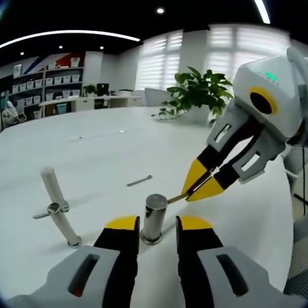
Query: depth from camera for the fitted cotter pin @ x=44, y=214
(a) 0.9 feet (b) 0.2 feet (c) 0.4 feet
Result: (c) 0.4 feet
Query: how far away is the spare cotter pin @ x=140, y=181 from the camera in this shot
(a) 0.8 feet (b) 0.5 feet (c) 0.3 feet
Result: (a) 0.8 feet
Query: Would you say the spot at pixel x=210, y=59 sits under 12 feet away from the camera?
(a) Yes (b) No
Result: (a) Yes
Query: Where along the depth axis is the spot at pixel x=79, y=221, counting from the camera?
Result: 0.5 feet
Query: camera to the spot at pixel x=130, y=65 distance pls
(a) 6.7 feet (b) 3.5 feet (c) 12.9 feet (d) 24.7 feet
Result: (c) 12.9 feet
Query: the camera and the spot at pixel x=66, y=96 more than 20 feet apart?
(a) No (b) Yes
Result: (a) No
